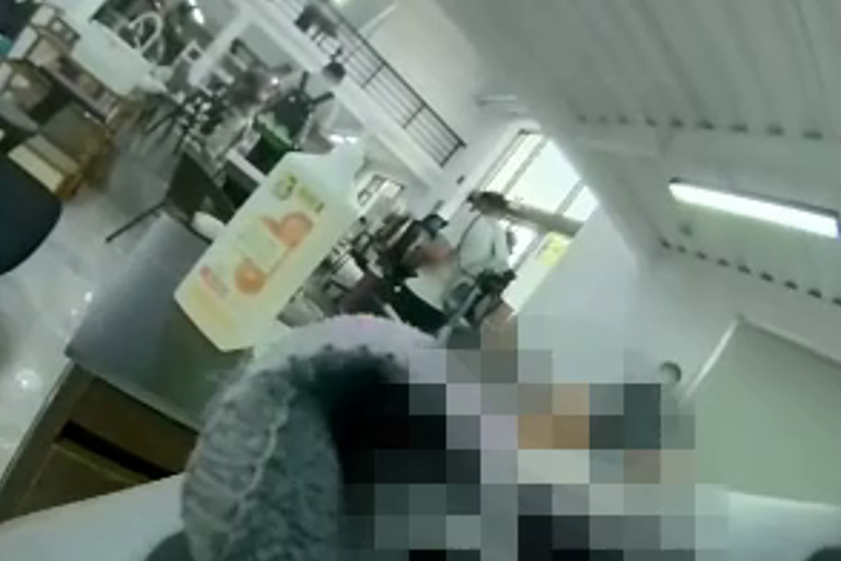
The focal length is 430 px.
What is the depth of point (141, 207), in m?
2.708
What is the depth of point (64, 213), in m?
1.972
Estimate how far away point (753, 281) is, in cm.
350.0
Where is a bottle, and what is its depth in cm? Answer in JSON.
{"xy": [235, 293], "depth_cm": 45.2}
